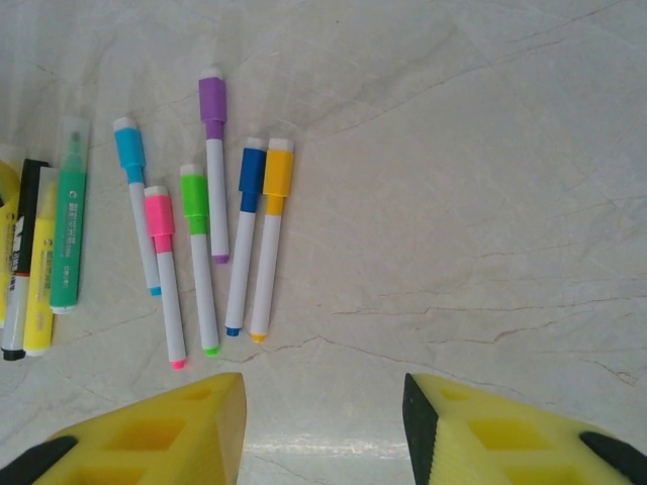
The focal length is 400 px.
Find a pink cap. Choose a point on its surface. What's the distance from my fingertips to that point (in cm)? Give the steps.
Where the fingertips would meet: at (325, 393), depth ≈ 9.3 cm
Pink cap: at (158, 201), depth ≈ 24.1 cm
Forward = object depth − fingertip depth = 24.1 − 9.3 = 14.8 cm
Right of the fingertips ≈ -9.9 cm
Down from the fingertips ≈ -6.1 cm
Distance = √(forward² + right² + down²) = √(14.8² + (-9.9)² + (-6.1)²) = 18.8 cm
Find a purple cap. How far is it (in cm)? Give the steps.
Location: (212, 91)
Edge pixels: (210, 68), (215, 137)
Span in the image = √((215 − 210)² + (137 − 68)²) = 69 px
True span ≈ 4.1 cm
Distance from the camera = focal length × true span / span in the image = 400 × 4.1 / 69 = 23.8 cm
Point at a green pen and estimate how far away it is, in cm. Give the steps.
Location: (75, 131)
Edge pixels: (64, 313), (74, 117)
Span in the image = √((74 − 64)² + (313 − 117)²) = 196 px
True span ≈ 13.6 cm
Distance from the camera = focal length × true span / span in the image = 400 × 13.6 / 196 = 27.8 cm
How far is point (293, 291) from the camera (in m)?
0.225
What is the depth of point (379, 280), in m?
0.209
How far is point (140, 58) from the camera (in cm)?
25.4
